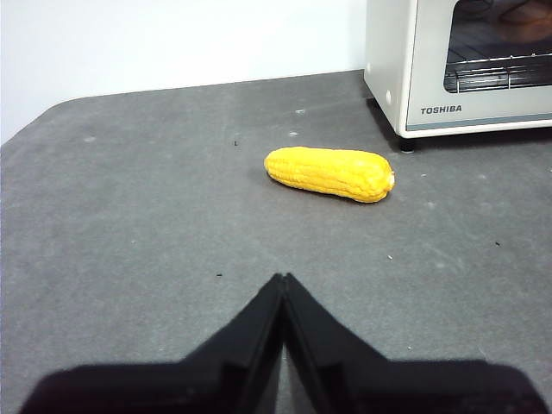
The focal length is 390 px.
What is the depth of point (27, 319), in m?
0.280
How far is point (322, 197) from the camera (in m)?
0.378
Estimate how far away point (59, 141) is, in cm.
55.3
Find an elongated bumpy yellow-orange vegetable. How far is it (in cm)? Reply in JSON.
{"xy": [360, 176], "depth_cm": 34.3}
